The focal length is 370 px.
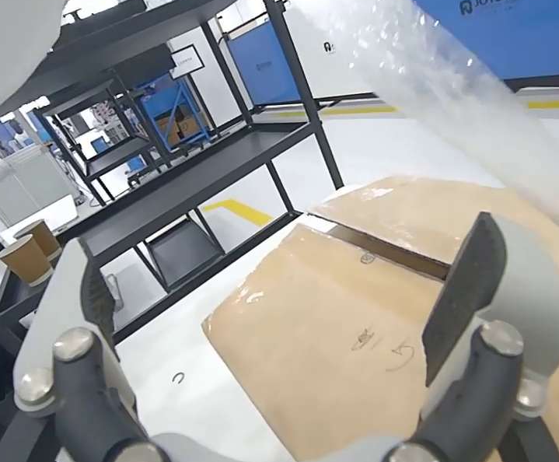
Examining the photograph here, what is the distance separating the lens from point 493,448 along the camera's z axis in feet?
0.21

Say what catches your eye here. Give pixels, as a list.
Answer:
- clear tape strip (430,78)

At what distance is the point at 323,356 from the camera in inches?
8.54

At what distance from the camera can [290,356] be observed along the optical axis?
0.23 meters

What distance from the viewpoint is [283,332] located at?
0.808 feet

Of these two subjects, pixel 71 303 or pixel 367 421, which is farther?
pixel 367 421

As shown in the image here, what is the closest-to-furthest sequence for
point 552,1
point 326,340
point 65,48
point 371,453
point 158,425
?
point 371,453 → point 326,340 → point 158,425 → point 65,48 → point 552,1

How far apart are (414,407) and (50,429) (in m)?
0.15

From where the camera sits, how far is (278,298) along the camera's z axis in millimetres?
275

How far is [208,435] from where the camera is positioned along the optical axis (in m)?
0.41

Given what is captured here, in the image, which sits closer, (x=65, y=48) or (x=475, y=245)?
(x=475, y=245)

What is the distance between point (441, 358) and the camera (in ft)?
0.29

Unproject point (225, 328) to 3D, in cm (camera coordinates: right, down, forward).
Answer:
(-3.9, 7.2, 27.7)

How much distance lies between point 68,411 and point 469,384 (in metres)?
0.07

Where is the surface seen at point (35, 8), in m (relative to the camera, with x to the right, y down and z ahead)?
(-0.185, -0.165, 0.269)

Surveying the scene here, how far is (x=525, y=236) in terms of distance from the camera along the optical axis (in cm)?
8.4

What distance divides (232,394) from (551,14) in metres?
2.15
